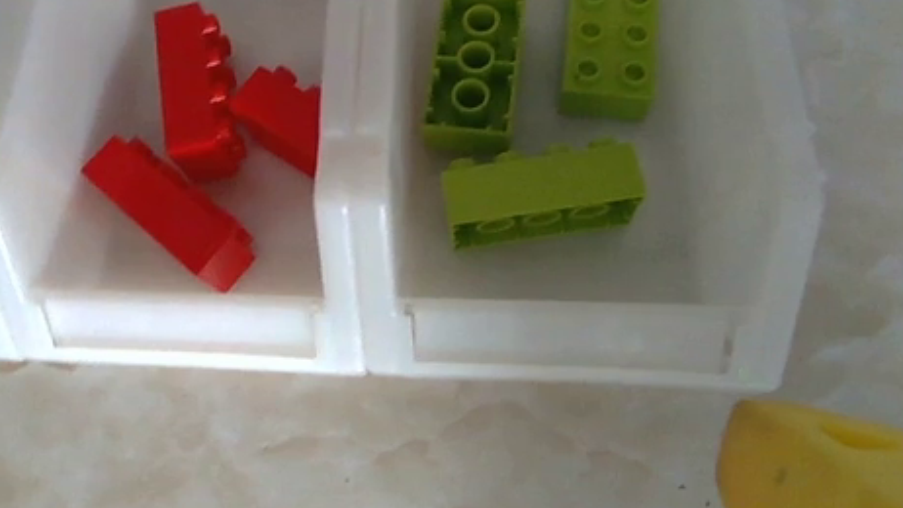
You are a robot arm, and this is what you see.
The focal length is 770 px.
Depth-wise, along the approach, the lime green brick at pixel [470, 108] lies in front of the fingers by 186 mm.
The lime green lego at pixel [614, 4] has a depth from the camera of 286 mm.
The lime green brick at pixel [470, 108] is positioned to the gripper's right.
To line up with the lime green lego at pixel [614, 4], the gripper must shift right.
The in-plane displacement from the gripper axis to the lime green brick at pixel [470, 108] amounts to 47 mm right and 34 mm down.
